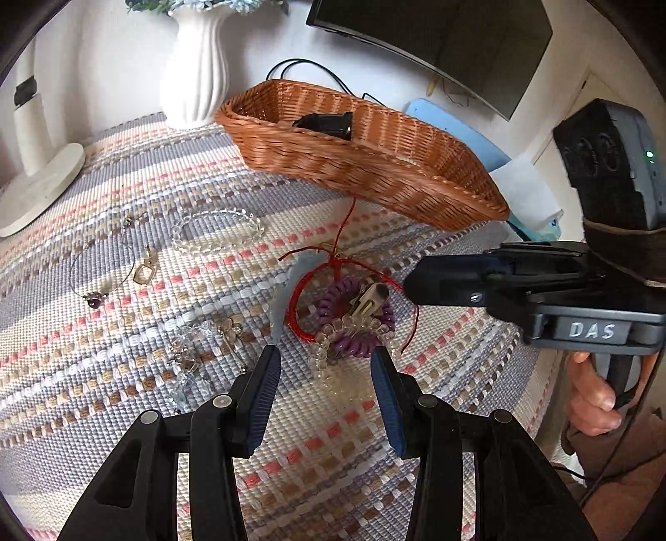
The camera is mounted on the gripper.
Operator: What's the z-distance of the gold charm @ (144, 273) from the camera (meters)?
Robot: 0.140 m
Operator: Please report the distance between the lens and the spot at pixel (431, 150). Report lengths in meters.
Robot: 0.309 m
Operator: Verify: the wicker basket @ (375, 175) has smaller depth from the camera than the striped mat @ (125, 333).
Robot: no
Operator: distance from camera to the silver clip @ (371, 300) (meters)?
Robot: 0.153 m
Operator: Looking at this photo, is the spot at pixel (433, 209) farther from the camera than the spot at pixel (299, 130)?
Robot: yes
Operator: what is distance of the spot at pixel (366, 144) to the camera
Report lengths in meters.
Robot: 0.303 m
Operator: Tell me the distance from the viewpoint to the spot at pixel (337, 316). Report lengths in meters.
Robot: 0.156 m
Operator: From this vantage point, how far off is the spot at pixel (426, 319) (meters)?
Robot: 0.182 m
